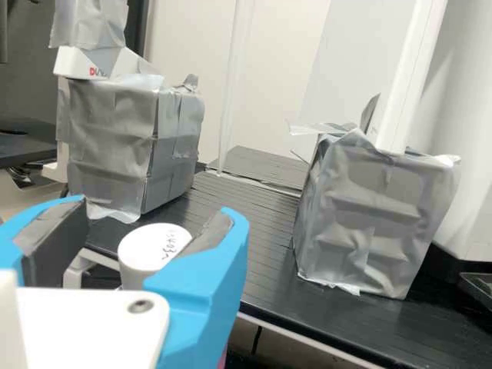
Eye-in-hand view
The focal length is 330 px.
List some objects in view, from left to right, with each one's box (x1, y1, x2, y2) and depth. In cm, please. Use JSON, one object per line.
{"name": "gray tape-wrapped box", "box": [57, 75, 204, 217], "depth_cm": 29.8}
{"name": "gray tape-wrapped box", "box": [293, 128, 459, 299], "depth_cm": 25.5}

